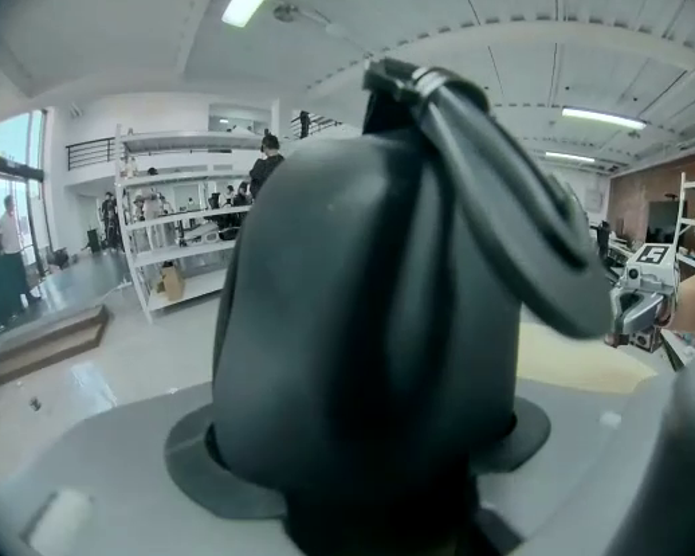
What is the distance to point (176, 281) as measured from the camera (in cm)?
182.4

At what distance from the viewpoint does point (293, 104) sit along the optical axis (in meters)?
2.543

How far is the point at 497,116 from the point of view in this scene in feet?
8.110

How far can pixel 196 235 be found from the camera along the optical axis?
2076mm

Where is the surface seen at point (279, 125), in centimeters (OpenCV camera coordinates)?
(-104.7, -223.8, 249.7)

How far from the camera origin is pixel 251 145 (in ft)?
7.520

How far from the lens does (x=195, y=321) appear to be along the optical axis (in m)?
1.849

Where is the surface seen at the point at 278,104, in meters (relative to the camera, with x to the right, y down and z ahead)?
(-1.090, -2.578, 2.381)

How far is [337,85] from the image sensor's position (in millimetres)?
2222

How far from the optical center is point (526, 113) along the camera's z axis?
80.88 inches

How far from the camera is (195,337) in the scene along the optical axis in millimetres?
1637
